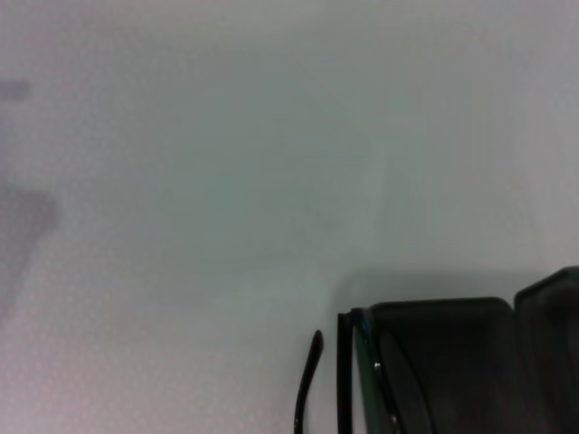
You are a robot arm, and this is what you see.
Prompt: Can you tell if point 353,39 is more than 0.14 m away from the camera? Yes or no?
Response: yes

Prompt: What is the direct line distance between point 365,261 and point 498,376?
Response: approximately 0.063 m

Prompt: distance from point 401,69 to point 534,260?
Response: approximately 0.104 m

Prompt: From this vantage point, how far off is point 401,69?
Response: approximately 0.253 m

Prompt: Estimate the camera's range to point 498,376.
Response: approximately 0.190 m

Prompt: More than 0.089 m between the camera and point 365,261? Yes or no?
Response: yes

